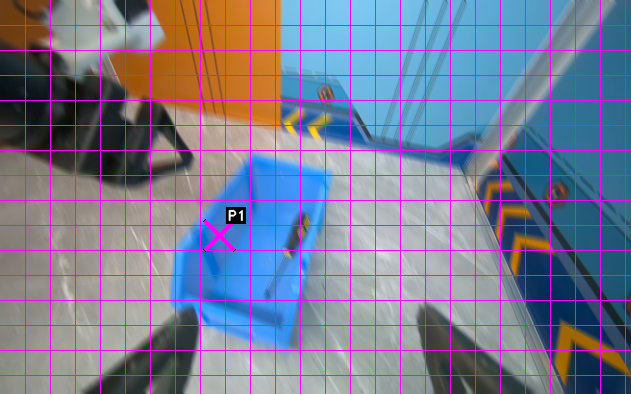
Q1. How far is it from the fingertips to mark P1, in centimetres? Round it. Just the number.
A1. 27

